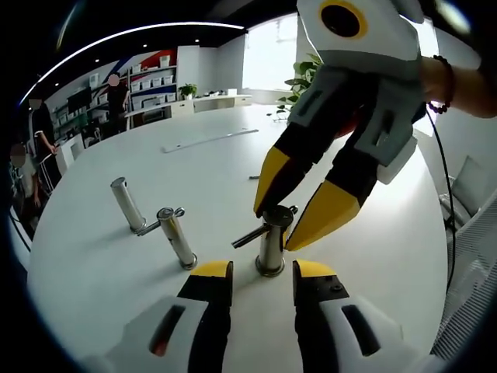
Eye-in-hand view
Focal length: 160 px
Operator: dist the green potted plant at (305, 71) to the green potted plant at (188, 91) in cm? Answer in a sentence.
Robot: Between the green potted plant at (305, 71) and the green potted plant at (188, 91), the distance is 281.2 cm.
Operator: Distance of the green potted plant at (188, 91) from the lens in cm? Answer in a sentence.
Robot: Relative to the camera, the green potted plant at (188, 91) sits at a depth of 254.5 cm.
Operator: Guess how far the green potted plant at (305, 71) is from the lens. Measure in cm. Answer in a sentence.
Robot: Along the camera's viewing axis, the green potted plant at (305, 71) is 63.3 cm out.
